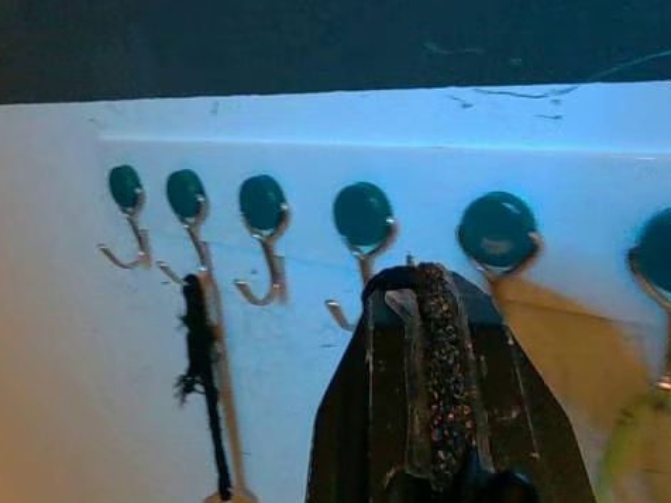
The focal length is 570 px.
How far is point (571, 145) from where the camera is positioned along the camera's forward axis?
0.123 m

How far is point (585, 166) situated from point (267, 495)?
18.6 cm

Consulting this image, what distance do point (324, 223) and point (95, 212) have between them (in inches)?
5.85

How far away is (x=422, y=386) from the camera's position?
0.251ft

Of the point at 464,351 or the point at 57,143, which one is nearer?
the point at 464,351

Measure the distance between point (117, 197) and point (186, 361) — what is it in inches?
3.09

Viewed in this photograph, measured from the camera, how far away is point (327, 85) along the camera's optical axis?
16.8 centimetres

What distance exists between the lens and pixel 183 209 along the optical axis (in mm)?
226

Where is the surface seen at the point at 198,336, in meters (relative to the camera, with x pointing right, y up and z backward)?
(-0.056, -0.034, -0.240)

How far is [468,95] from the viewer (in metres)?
0.138

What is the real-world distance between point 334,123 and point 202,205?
0.075 m

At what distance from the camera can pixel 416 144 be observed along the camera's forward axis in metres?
0.149

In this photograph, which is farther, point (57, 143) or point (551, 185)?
point (57, 143)

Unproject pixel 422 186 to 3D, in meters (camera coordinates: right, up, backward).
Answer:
(0.023, 0.017, -0.150)

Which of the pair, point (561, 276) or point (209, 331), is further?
point (209, 331)

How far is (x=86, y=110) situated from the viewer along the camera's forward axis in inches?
10.21

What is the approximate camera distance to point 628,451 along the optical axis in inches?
5.09

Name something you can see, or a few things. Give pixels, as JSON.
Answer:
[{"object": "black key ring", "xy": [199, 336]}]
